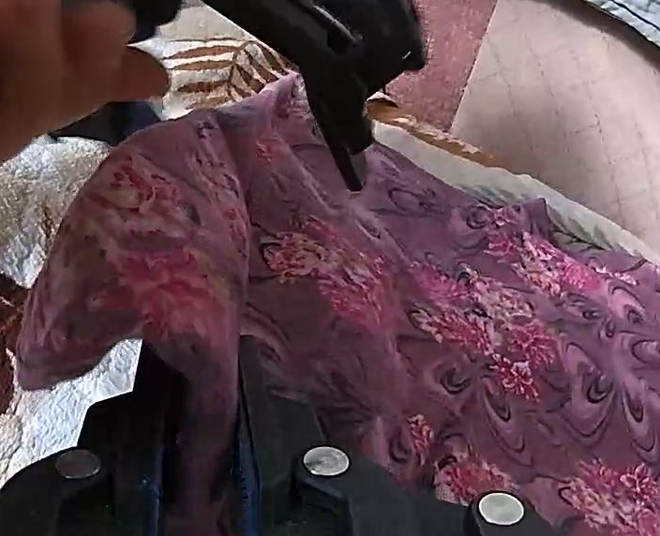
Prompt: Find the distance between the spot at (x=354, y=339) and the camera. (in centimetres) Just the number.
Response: 17.7

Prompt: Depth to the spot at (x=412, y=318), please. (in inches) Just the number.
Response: 8.3

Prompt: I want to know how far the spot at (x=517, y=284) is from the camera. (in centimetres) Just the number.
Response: 26.0

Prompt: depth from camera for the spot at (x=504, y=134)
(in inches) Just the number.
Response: 17.7

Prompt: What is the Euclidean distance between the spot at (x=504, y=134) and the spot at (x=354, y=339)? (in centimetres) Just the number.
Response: 33.0

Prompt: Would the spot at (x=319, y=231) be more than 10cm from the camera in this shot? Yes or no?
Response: yes

